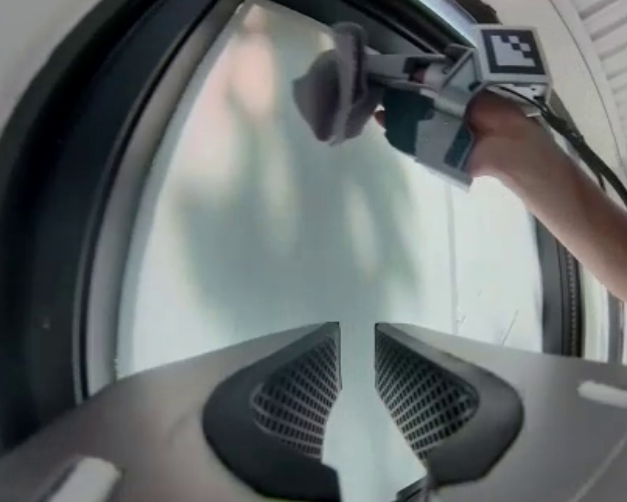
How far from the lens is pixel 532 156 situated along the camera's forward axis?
13.5 cm

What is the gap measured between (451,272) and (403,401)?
0.292m

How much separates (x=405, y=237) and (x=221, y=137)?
254 millimetres

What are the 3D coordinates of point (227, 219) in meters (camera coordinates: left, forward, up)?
(0.083, 0.225, 0.028)

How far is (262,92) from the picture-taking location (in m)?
0.243

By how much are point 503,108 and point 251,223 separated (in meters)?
0.259

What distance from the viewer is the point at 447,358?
72mm

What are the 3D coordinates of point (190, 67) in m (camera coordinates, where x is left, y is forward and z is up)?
(0.146, 0.202, 0.194)

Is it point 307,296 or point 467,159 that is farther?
point 307,296

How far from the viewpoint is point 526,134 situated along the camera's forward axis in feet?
0.434

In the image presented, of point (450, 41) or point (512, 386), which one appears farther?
point (450, 41)

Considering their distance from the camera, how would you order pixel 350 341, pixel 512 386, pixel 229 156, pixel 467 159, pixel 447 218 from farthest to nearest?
1. pixel 447 218
2. pixel 350 341
3. pixel 229 156
4. pixel 467 159
5. pixel 512 386

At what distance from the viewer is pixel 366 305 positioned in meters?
0.269

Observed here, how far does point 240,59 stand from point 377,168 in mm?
232

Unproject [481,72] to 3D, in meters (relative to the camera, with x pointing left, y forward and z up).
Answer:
(-0.133, 0.123, 0.141)

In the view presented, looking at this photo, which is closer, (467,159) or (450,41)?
(467,159)

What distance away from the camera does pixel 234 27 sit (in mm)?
232

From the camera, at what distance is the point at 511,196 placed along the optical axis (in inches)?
17.17

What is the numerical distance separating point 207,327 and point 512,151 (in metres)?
0.313

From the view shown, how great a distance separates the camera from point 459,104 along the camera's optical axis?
5.67 inches

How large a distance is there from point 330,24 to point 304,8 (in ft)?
0.172

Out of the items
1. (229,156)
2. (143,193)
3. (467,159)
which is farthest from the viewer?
(229,156)

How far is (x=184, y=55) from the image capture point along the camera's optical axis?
171 millimetres
